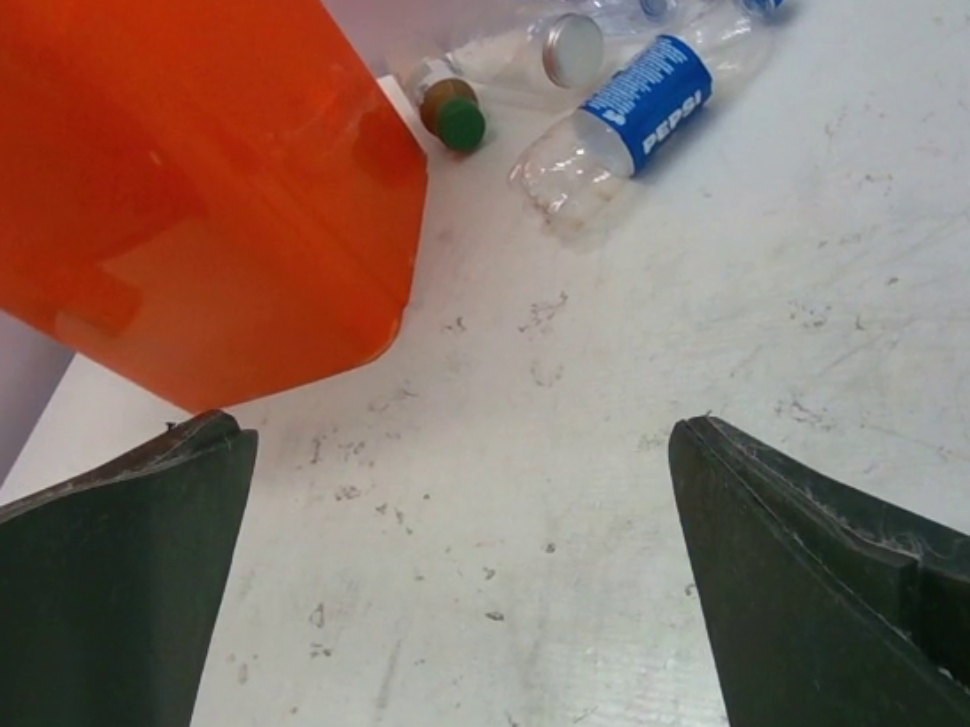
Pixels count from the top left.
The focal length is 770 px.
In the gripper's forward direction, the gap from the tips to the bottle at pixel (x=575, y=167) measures 31.8 centimeters.
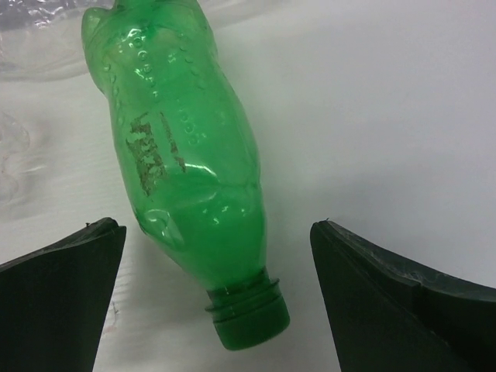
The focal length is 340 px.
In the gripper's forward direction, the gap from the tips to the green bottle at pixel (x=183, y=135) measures 1.5 centimeters.
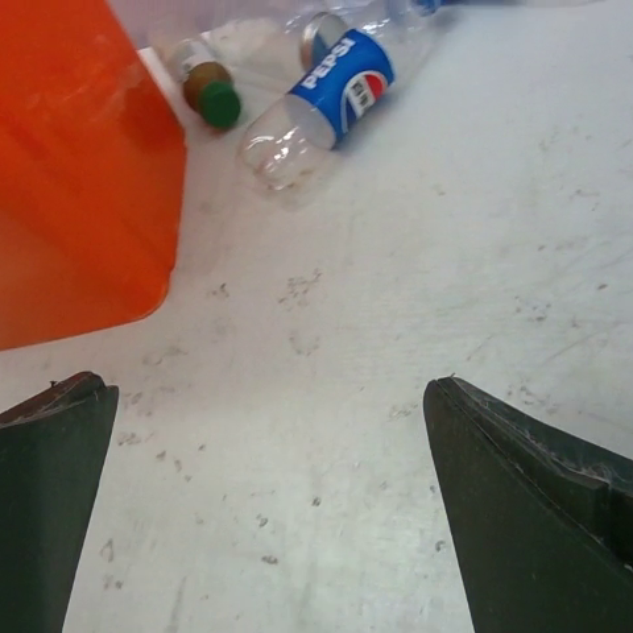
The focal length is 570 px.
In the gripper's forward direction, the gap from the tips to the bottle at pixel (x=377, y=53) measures 37.1 centimeters.
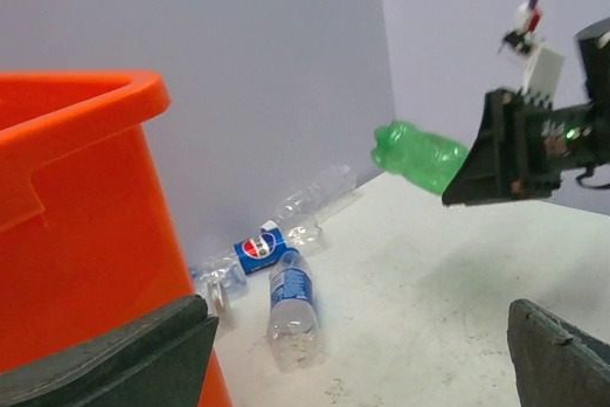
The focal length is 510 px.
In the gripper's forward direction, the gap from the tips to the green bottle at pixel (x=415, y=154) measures 35.1 centimeters.
